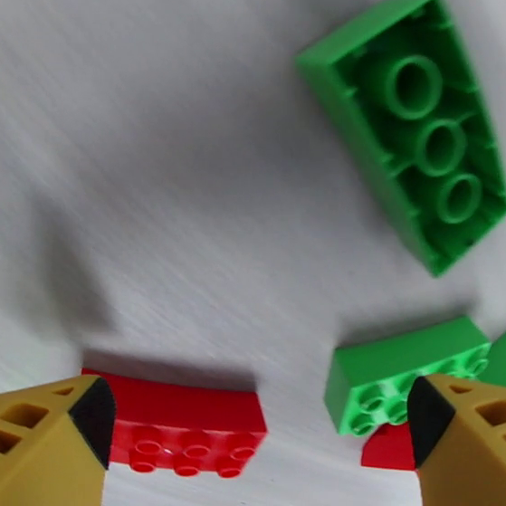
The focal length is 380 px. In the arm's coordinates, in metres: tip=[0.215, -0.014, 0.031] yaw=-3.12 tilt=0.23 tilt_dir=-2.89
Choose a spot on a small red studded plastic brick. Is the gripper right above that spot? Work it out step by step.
Small red studded plastic brick: pixel (178, 422)
Where the gripper would land: (234, 342)
Offset right in the image: about -0.021 m
Offset up in the image: about -0.021 m
Image right, in the arm's axes = (cos(yaw), sin(yaw)) = (cos(-3.12), sin(-3.12)) = (-1.000, -0.022)
Image up, in the arm's axes = (-sin(yaw), cos(yaw)) = (0.022, -1.000)
Move = offset right * image right + offset up * image up = -0.021 * (-1.000, -0.022) + (-0.021) * (0.022, -1.000) = (0.021, 0.021) m
Target = tip + move = (0.215, -0.014) + (0.021, 0.021) = (0.236, 0.007) m
Length of the move = sqrt(0.021^2 + 0.021^2) = 0.030 m
Lined up (within 0.02 m)? 0.030 >= 0.02, so no
